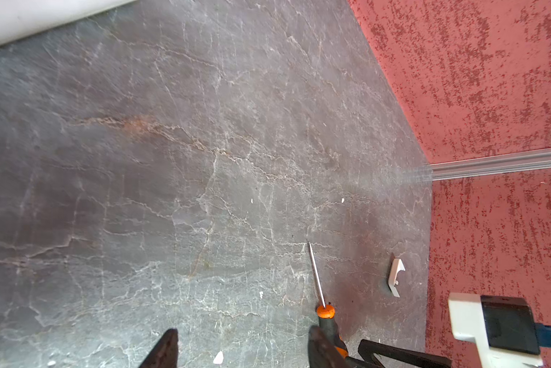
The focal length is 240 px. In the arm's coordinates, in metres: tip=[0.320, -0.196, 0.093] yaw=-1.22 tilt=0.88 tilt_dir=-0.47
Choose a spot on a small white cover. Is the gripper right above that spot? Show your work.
Small white cover: pixel (392, 280)
Spot straight below the gripper: (154, 296)
Gap right in the image ~ 0.406 m
Gap up in the image ~ -0.045 m, after correcting for the viewing angle (in raw pixels, the point is above the landing spot)
Image right, in the arm's axes = (cos(yaw), sin(yaw)) = (cos(-1.22), sin(-1.22)) = (0.344, -0.939)
Image up, in the arm's axes = (-sin(yaw), cos(yaw)) = (0.939, 0.344)
Move = gap right * image right + gap up * image up = 0.406 * (0.344, -0.939) + (-0.045) * (0.939, 0.344) = (0.097, -0.397) m
New position = tip + move = (0.320, -0.196) + (0.097, -0.397) = (0.417, -0.593) m
Distance to move = sqrt(0.097**2 + (-0.397)**2) = 0.409 m
Lined up (within 0.02 m)? 0.409 >= 0.02, so no
